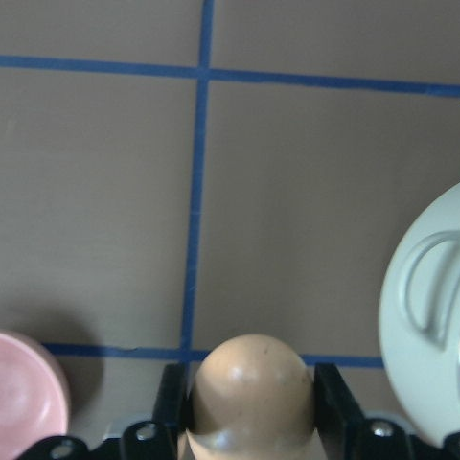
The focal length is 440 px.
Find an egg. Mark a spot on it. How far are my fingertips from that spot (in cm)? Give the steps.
Where the fingertips would meet: pixel (249, 390), depth ~ 16.0 cm
Egg: pixel (252, 397), depth ~ 13.5 cm
Ahead = object depth - fingertip depth = 13.5 - 16.0 = -2.5 cm
Right of the fingertips ~ -0.1 cm
Down from the fingertips ~ -0.7 cm
Distance = sqrt(ahead**2 + right**2 + down**2) = sqrt((-2.5)**2 + (-0.1)**2 + (-0.7)**2) = 2.6 cm
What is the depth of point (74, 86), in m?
0.37
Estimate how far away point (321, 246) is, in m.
0.38
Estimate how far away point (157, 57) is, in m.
0.37
